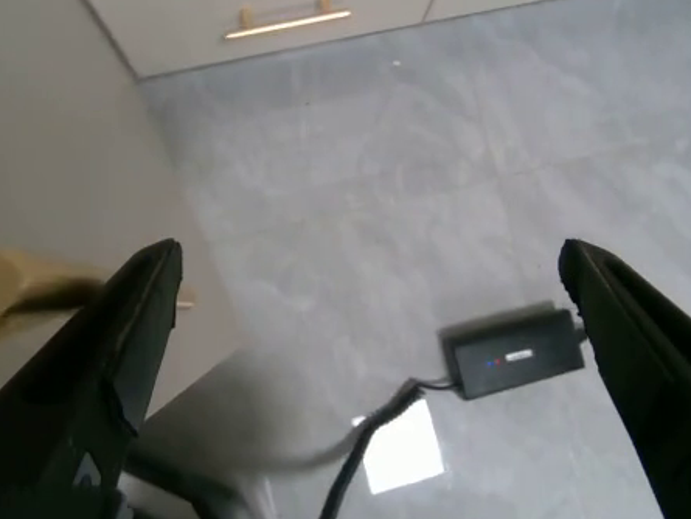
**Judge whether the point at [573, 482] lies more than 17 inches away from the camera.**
yes

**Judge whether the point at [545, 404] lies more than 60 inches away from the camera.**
no

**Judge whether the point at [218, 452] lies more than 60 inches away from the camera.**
no

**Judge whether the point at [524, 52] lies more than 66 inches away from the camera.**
no

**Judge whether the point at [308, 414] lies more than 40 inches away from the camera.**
no

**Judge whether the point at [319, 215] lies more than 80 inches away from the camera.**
no

